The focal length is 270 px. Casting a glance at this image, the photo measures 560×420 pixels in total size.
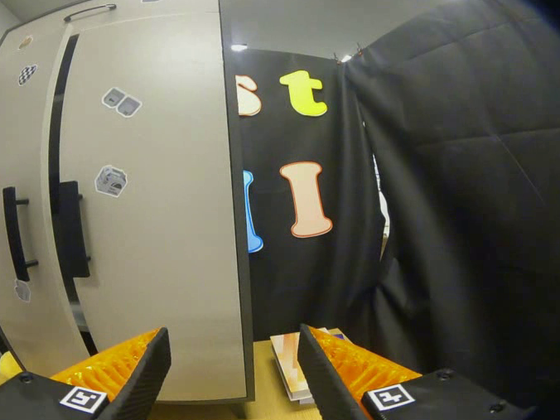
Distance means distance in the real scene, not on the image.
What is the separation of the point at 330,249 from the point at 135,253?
0.827 m

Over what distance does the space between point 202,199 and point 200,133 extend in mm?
99

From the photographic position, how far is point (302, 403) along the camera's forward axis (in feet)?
1.645

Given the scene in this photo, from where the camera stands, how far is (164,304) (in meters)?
0.319

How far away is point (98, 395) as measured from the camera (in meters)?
0.050

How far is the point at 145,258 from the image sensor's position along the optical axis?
30.6 centimetres

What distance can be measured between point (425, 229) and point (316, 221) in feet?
1.353

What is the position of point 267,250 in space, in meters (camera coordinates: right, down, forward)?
(-0.042, 0.159, 0.892)

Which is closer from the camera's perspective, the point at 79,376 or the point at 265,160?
the point at 79,376

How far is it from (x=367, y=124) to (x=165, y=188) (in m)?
1.027

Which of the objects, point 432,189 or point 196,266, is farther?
point 432,189

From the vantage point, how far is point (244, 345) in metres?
0.368

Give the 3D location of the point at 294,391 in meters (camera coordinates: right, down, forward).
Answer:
(0.055, 0.455, 0.457)

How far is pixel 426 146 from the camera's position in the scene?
0.773 m

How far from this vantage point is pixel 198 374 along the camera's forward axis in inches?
13.77

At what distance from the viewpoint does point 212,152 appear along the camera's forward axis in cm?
32.8

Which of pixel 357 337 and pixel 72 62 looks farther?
pixel 357 337
